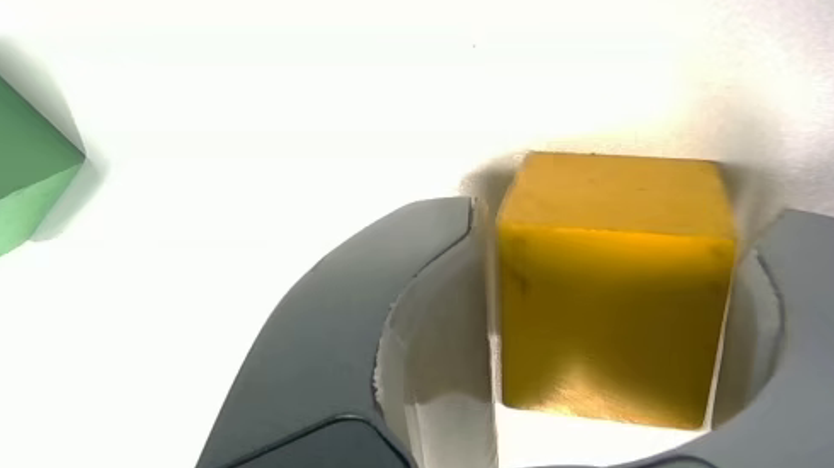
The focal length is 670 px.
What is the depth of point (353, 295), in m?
0.090
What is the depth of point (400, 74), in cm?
14.6
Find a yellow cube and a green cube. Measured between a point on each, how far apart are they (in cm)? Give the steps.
Yellow cube: at (615, 249), depth ≈ 10.9 cm
Green cube: at (11, 164), depth ≈ 15.7 cm
Offset across the image ≈ 13.6 cm
Depth offset = 15.7 − 10.9 = 4.8 cm
Total distance = √(offset across the image² + depth offset²) = √(13.6² + 4.8²) = 14.4 cm
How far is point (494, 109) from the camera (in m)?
0.145
